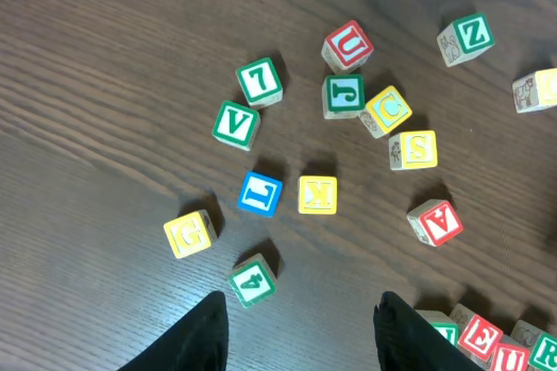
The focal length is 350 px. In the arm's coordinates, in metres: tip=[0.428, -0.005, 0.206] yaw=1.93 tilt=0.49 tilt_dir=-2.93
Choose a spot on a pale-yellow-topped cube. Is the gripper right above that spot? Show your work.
Pale-yellow-topped cube: at (316, 185)
Spot straight below the gripper: (278, 234)
Gap right in the picture: about 0.029 m
Gap up in the picture: about 0.043 m
Picture right, in the arm's axes = (cos(yaw), sin(yaw)) = (cos(1.93), sin(1.93)) = (-0.352, 0.936)
Picture up, in the arm's axes = (-sin(yaw), cos(yaw)) = (-0.936, -0.352)
Move = gap right * picture right + gap up * picture up = 0.029 * (-0.352, 0.936) + 0.043 * (-0.936, -0.352) = (-0.050, 0.012) m
New position = tip + move = (0.428, -0.005) + (-0.050, 0.012) = (0.378, 0.007) m
Length of the move = sqrt((-0.050)^2 + 0.012^2) = 0.051 m
Lined up (within 0.02 m)? 0.051 >= 0.02, so no
